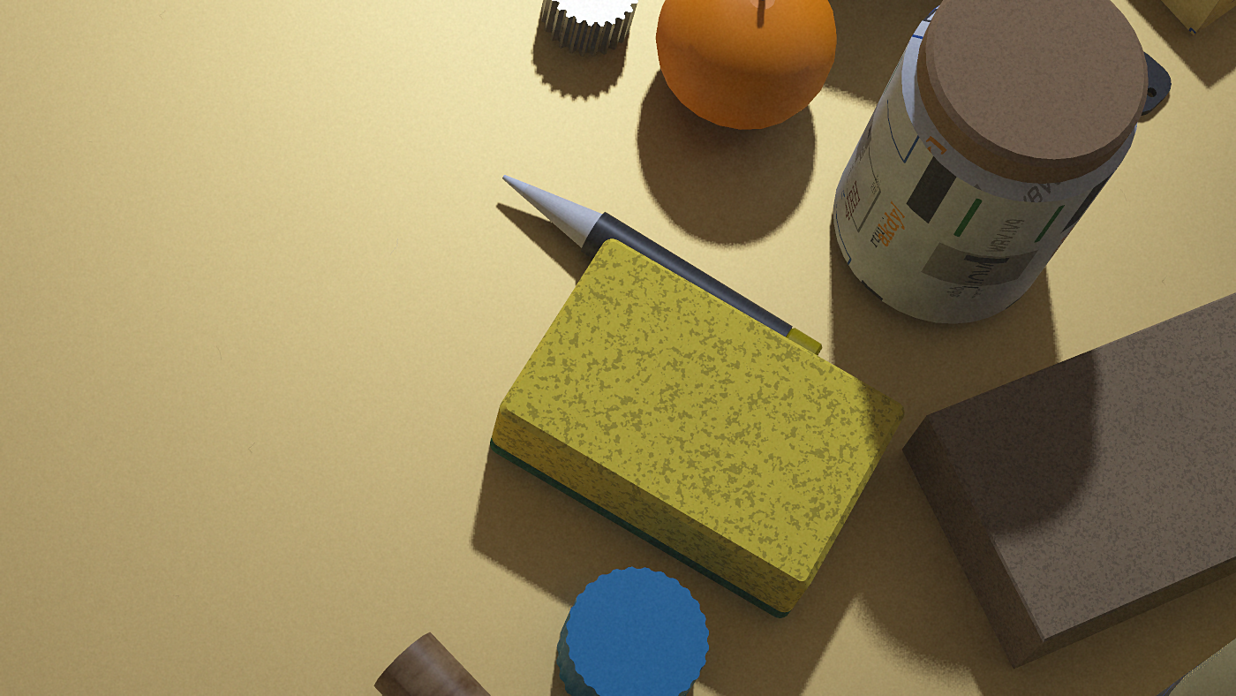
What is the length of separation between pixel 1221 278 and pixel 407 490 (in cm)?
30.5

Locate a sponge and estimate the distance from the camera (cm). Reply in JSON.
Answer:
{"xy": [695, 427], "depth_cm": 80.2}

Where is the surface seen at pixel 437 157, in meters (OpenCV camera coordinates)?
(-0.063, -0.067, 0.867)

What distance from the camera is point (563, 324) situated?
0.81m

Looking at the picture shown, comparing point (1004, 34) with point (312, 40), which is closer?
point (1004, 34)

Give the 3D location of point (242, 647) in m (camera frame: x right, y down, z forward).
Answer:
(-0.120, 0.096, 0.792)

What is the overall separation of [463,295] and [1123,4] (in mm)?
279

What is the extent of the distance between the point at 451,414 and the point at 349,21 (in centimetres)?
15.3

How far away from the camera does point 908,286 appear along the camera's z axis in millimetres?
845

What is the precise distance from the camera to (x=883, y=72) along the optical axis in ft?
2.97

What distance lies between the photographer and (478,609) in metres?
0.81

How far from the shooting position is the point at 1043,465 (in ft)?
2.68

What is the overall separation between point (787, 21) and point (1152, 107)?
15.7 centimetres

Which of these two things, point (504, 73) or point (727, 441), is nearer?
point (727, 441)

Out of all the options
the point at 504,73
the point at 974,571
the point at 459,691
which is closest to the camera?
the point at 459,691

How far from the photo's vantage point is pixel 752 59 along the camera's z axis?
839 millimetres

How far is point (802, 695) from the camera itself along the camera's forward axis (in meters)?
0.81

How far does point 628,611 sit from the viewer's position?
0.79 m
